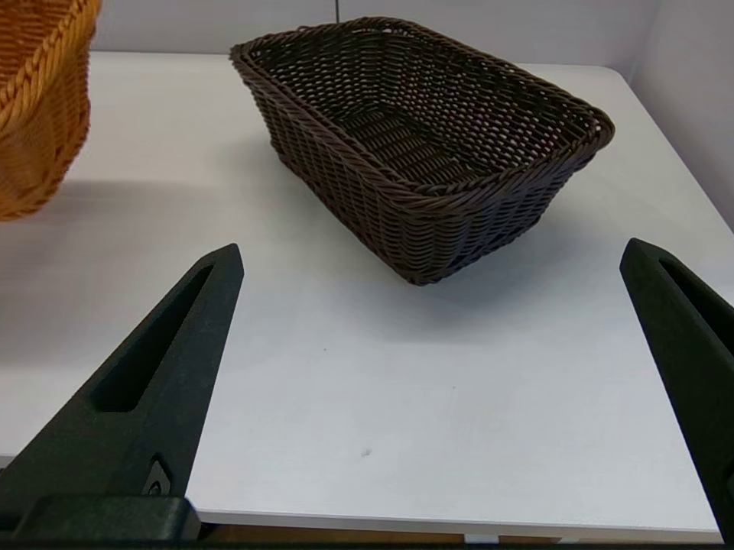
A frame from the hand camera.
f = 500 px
How far from the spot at (588, 134) is the dark brown basket @ (423, 130)? I need it in inches. 7.9
how much further back is the spot at (466, 79) compared to the spot at (342, 182)
I need it in inches. 4.1
The spot at (539, 273) closer than the spot at (407, 84)? yes
